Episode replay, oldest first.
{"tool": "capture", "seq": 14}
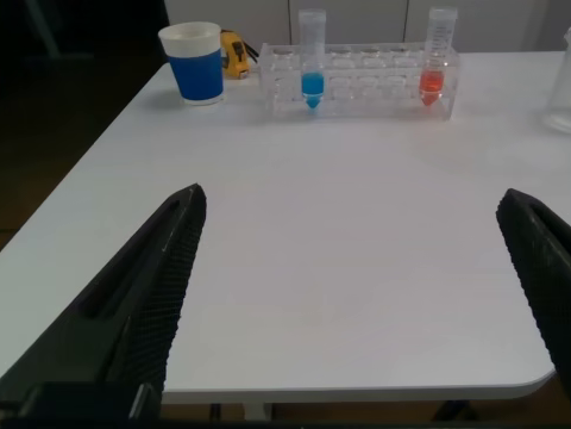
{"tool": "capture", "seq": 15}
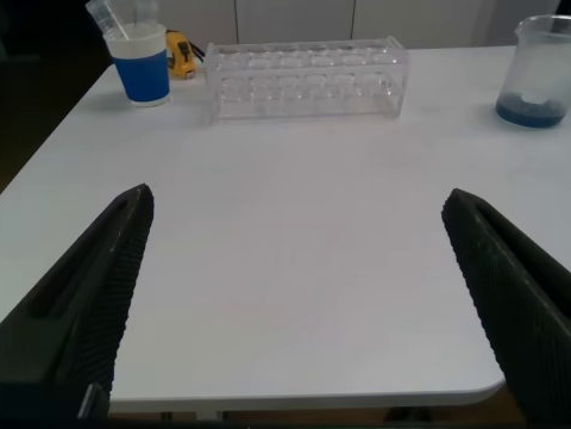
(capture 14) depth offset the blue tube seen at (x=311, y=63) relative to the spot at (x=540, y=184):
100 millimetres
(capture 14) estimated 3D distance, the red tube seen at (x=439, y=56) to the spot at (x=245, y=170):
261 millimetres
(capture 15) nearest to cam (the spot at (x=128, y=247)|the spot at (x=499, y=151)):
the spot at (x=128, y=247)
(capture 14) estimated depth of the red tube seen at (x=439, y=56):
432 millimetres
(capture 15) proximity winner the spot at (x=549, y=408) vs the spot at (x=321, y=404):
the spot at (x=549, y=408)
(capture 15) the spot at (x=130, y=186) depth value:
378 millimetres
